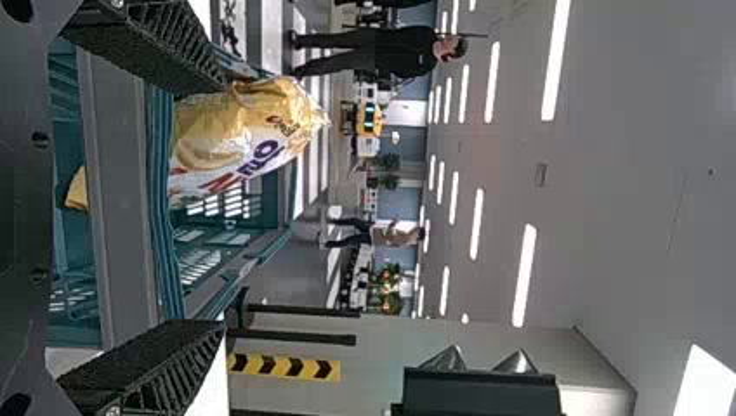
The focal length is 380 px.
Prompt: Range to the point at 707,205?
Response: 1.93 metres

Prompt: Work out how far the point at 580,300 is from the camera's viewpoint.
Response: 3.09 metres

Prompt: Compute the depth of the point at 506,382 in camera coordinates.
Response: 1.73 metres

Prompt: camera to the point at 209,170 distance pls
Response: 0.35 metres

